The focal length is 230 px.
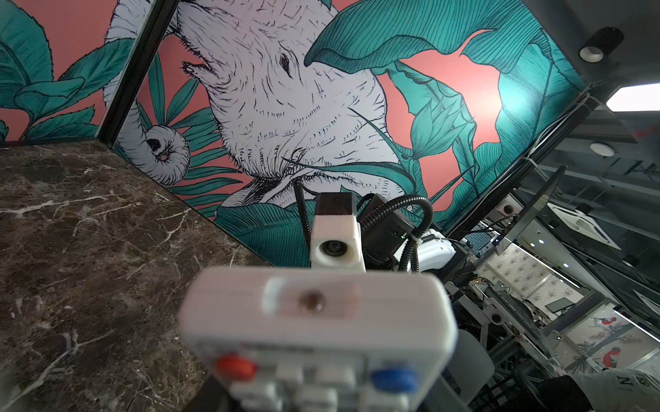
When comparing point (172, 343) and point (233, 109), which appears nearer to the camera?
point (172, 343)

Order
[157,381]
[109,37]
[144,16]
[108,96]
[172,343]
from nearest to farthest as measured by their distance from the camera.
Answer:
[157,381] < [172,343] < [109,37] < [144,16] < [108,96]

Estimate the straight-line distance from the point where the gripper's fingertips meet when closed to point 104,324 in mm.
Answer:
444

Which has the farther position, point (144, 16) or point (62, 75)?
point (144, 16)

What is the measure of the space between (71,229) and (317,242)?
21.90 inches

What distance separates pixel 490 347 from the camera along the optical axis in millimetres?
1169

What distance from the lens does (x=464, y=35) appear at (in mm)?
587

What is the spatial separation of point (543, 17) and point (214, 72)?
80.8cm

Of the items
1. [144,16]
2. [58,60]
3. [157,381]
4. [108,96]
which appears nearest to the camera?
[157,381]

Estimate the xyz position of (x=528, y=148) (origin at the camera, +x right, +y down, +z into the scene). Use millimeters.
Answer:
(593, -136, 664)

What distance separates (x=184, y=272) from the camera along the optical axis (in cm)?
51.3

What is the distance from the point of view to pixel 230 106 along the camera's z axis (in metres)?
0.671

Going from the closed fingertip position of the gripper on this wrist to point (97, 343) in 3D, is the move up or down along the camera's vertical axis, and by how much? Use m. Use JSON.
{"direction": "down", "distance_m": 0.146}

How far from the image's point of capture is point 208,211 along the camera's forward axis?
760mm

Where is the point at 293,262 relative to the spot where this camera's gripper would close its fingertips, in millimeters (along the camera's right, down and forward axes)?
(-102, 157, 708)

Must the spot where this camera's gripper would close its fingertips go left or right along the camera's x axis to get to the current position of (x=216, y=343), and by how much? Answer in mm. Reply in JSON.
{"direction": "left", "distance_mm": 20}

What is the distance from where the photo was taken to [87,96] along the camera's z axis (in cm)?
58.2

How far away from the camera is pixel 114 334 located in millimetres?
354

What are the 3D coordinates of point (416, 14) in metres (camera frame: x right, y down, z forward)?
(0.236, -0.432, 0.580)

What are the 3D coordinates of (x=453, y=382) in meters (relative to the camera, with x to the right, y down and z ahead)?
(0.131, 0.173, 0.232)

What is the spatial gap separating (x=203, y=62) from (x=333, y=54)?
36.2 centimetres

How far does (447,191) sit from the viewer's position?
71.6cm

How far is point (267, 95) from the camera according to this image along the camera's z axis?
0.658 metres

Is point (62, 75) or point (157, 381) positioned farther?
point (62, 75)

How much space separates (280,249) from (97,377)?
508 mm

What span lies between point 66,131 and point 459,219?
3.676 feet

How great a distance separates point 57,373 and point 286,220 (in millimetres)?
535
